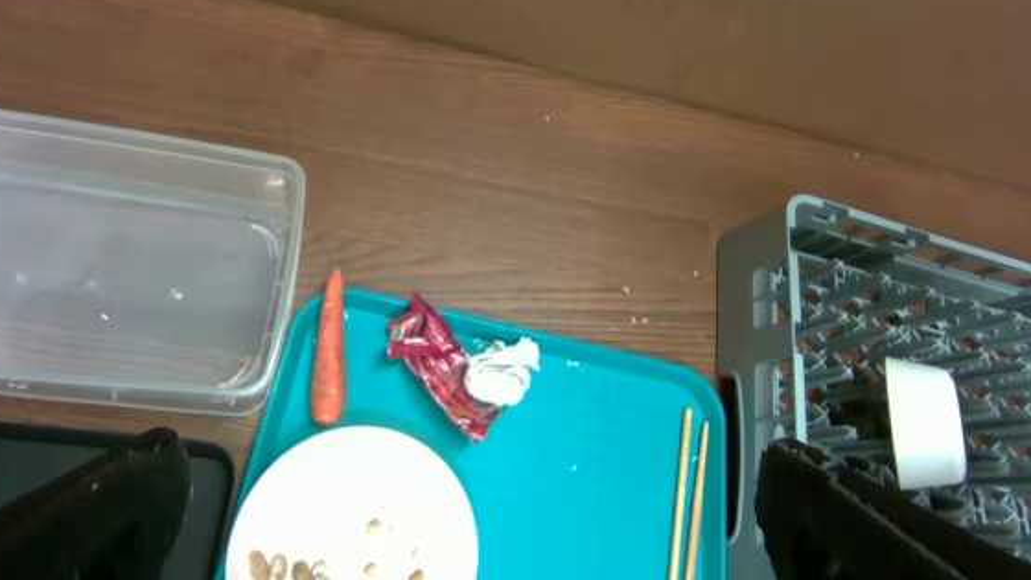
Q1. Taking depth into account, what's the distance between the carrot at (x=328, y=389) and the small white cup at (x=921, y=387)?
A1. I'd say 51 cm.

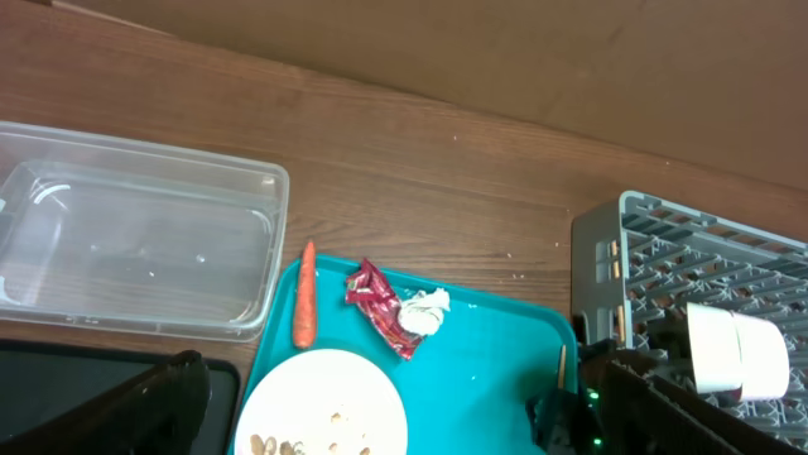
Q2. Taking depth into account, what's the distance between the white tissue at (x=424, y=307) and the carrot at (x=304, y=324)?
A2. I'd say 15 cm.

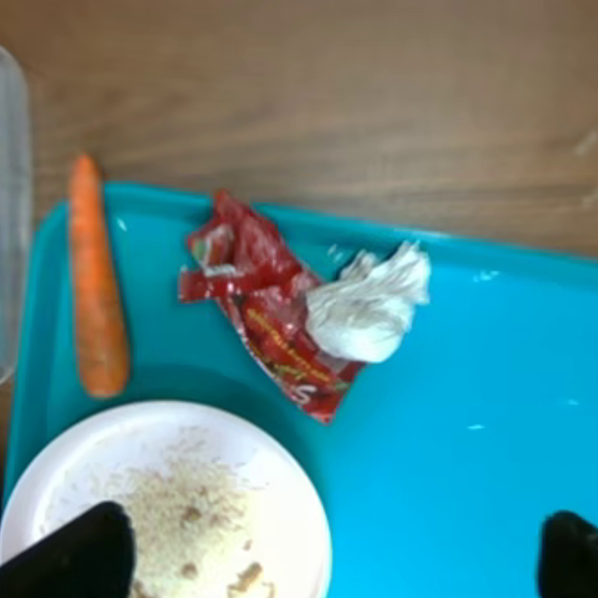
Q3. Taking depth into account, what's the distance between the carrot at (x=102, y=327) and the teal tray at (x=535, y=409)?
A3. I'd say 26 cm.

